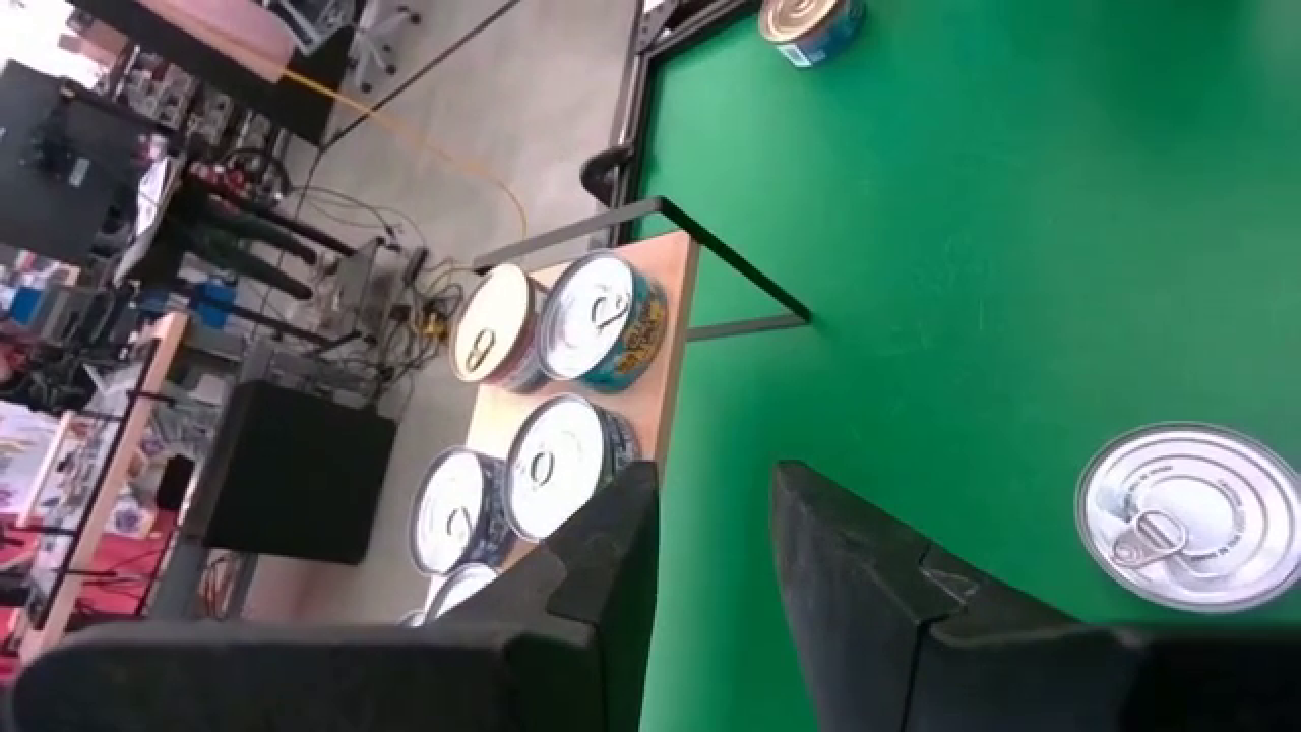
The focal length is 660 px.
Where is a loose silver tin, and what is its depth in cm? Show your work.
Pixel: (1175, 517)
Opposite edges: (1188, 423), (1188, 611)
Apparent size = 611 − 423 = 188 px
Physical size ≈ 8.4 cm
Depth = focal length × physical size / apparent size = 660 × 8.4 / 188 = 29.5 cm
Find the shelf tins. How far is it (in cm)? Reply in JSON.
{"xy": [602, 322], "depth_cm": 38.8}
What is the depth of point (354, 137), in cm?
442.3
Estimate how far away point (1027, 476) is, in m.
0.372
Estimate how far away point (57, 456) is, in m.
2.494
